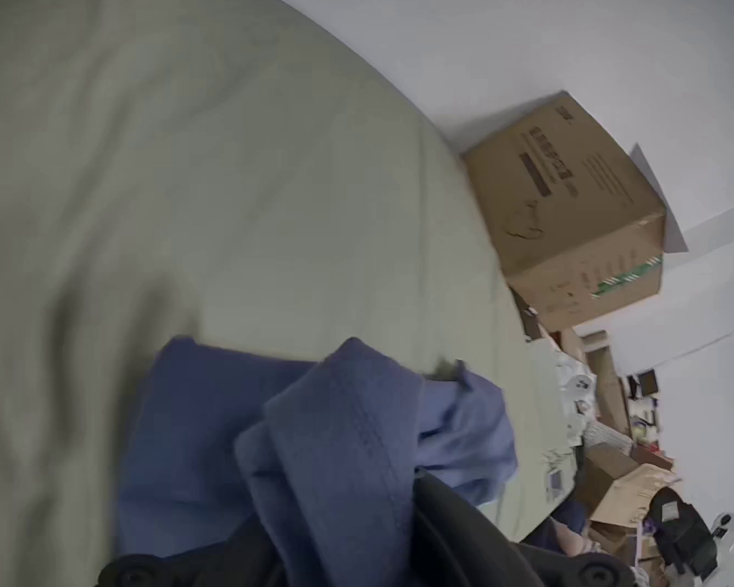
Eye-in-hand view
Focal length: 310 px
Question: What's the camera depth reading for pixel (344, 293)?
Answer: 0.285m

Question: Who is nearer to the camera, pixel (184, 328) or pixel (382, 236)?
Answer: pixel (184, 328)

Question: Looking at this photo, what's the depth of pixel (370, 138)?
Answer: 0.485m

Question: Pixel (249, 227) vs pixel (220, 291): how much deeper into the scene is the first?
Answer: 0.039m

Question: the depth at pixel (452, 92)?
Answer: 0.900m

